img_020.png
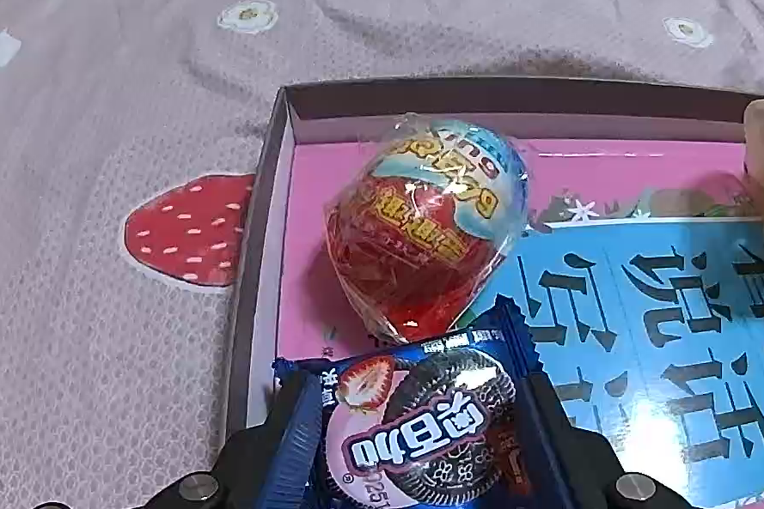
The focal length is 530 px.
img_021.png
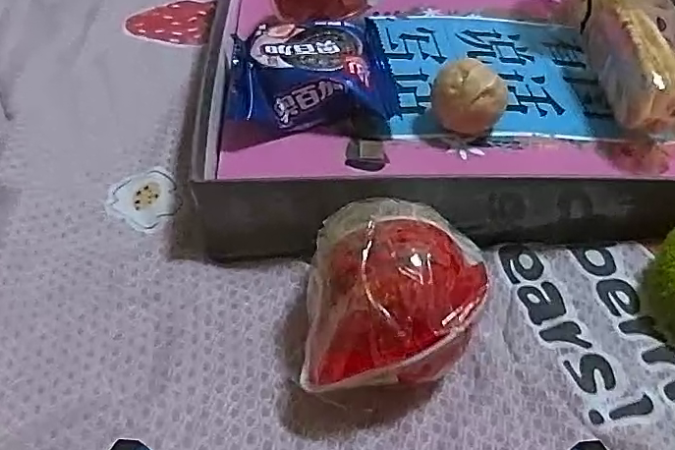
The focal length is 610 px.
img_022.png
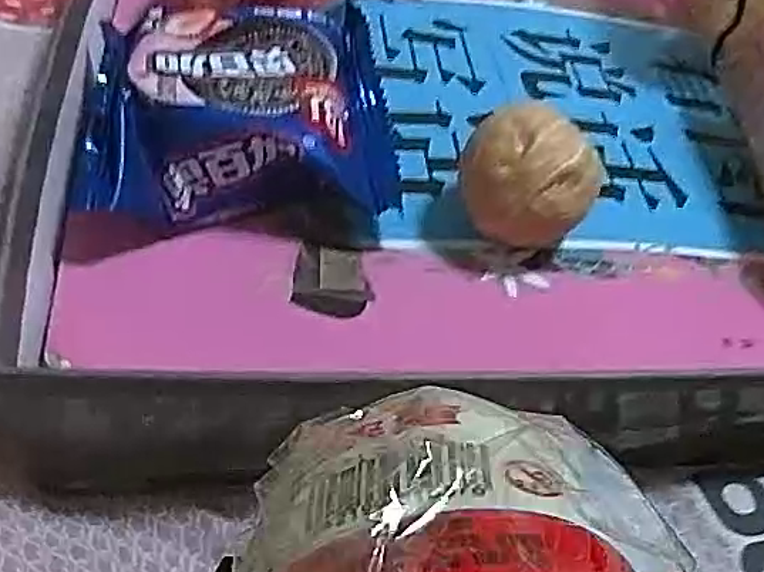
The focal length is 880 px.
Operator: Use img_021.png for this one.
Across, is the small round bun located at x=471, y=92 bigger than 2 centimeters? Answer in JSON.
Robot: {"answer": true}
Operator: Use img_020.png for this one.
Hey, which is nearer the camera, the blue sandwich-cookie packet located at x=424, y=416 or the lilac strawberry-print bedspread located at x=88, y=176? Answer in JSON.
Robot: {"answer": "blue sandwich-cookie packet"}
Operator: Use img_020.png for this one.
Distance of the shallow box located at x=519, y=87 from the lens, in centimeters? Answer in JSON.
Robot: {"answer_cm": 21.2}
